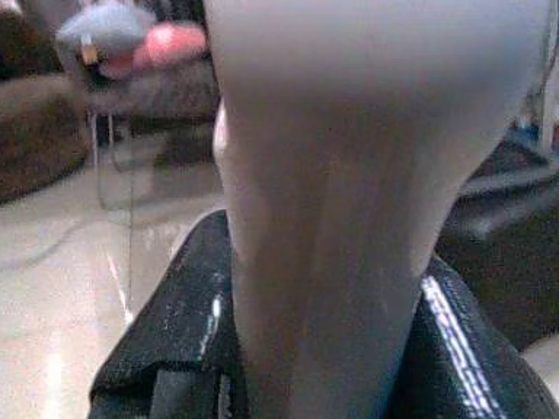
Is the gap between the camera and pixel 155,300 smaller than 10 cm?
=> Yep
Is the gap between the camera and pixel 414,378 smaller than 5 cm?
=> Nope
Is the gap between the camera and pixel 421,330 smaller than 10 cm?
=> Yep
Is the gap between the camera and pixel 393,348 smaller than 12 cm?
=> Yep
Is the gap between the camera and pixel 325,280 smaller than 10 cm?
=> Yep
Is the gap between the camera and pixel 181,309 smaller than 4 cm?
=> Nope
